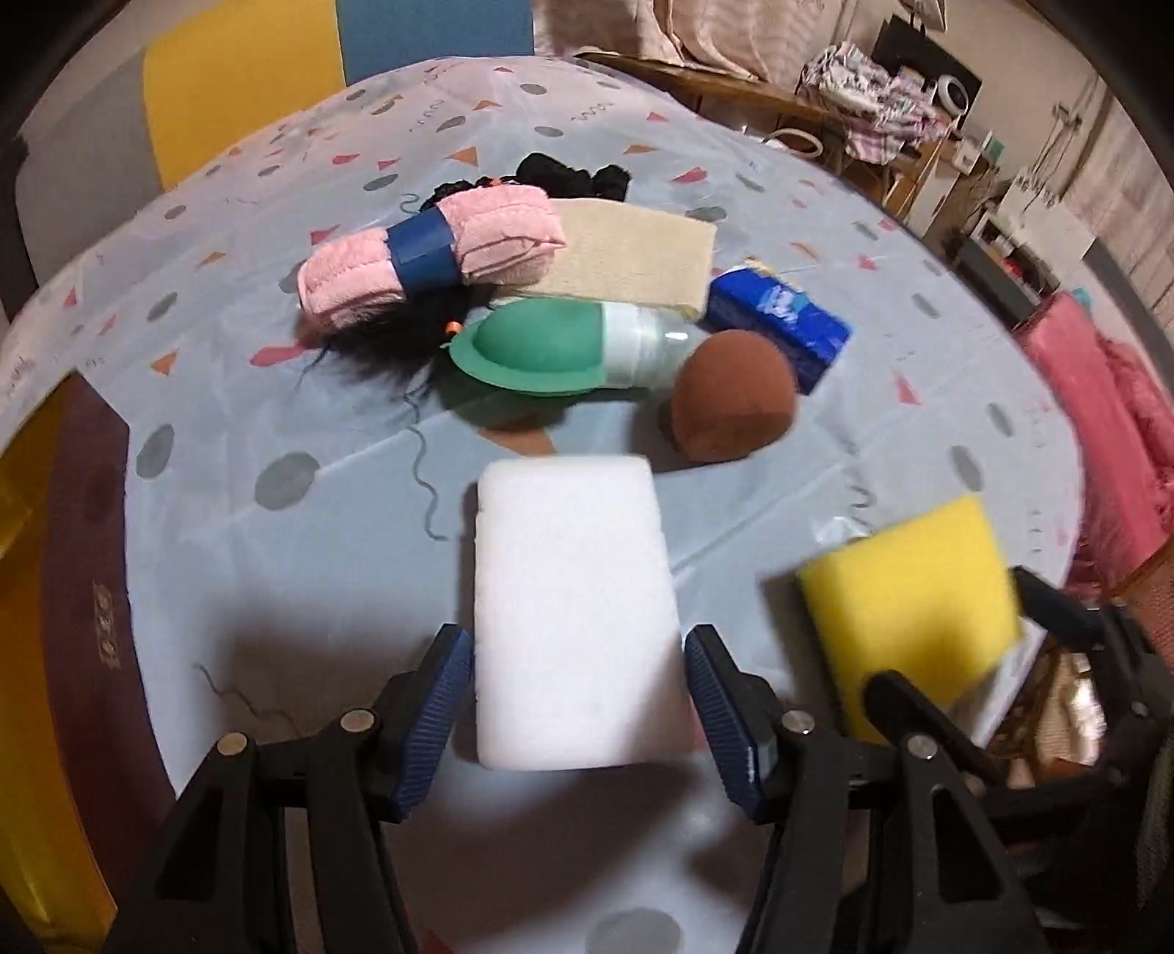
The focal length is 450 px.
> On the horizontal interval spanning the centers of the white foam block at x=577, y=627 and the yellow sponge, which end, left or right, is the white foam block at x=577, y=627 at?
left
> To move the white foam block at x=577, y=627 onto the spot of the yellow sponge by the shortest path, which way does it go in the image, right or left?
right
